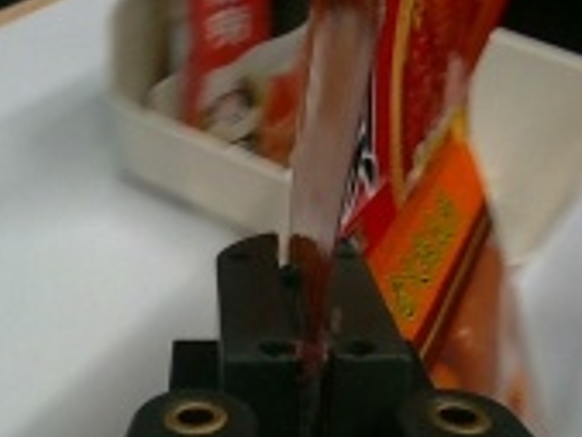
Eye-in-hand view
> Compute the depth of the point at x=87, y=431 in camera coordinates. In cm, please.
27.9 centimetres
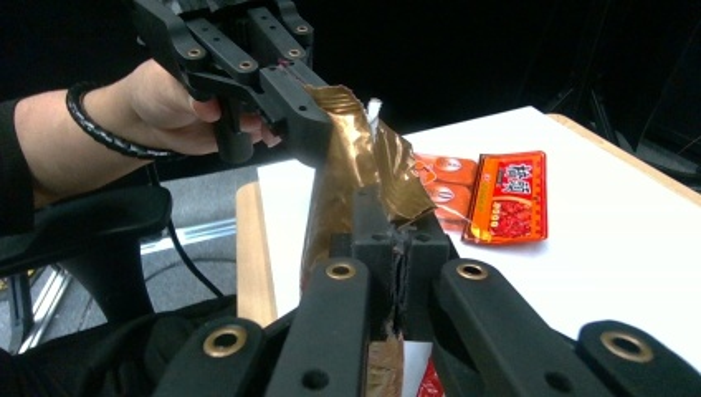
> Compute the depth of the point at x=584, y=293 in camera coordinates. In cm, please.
34.8 centimetres
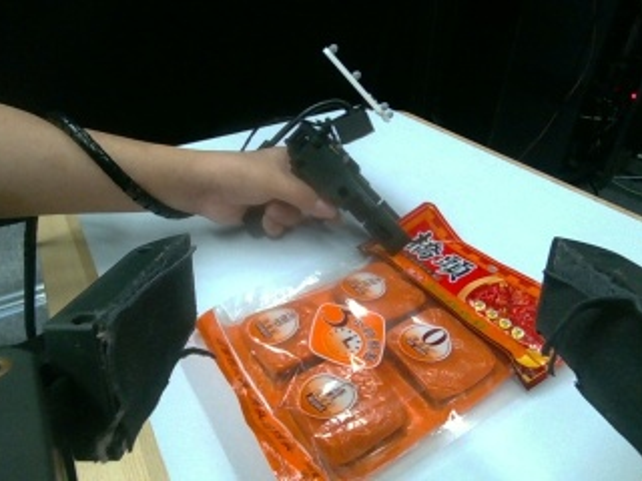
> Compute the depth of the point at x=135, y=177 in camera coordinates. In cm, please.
36.7 centimetres
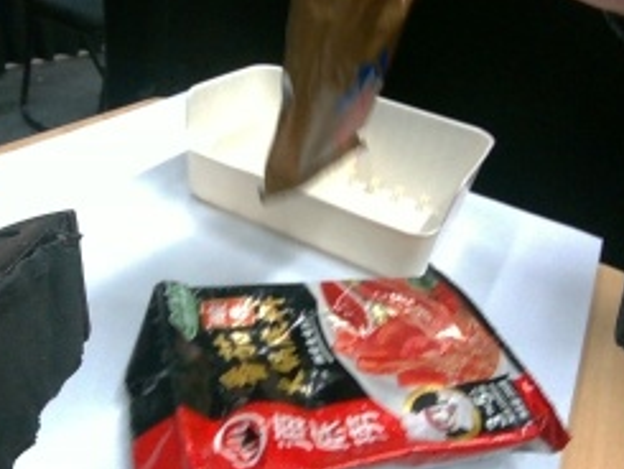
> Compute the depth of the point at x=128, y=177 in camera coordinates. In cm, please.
49.6 centimetres
